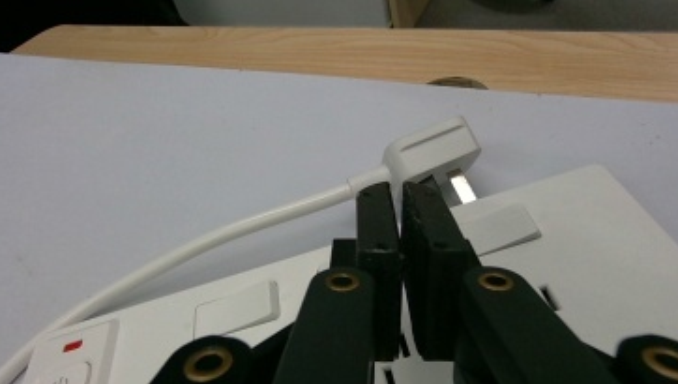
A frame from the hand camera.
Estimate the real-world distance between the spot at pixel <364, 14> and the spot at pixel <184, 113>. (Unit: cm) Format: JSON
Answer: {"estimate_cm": 123.7}
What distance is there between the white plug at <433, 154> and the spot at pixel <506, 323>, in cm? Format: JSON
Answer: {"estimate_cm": 10.1}
